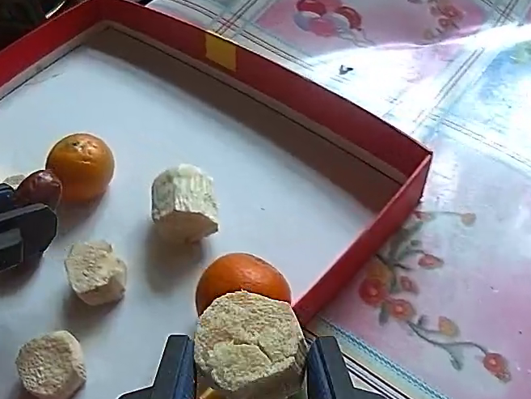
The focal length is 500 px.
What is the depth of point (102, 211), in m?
0.232
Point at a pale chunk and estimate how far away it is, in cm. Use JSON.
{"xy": [183, 201], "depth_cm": 19.7}
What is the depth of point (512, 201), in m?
0.216
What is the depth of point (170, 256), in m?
0.214
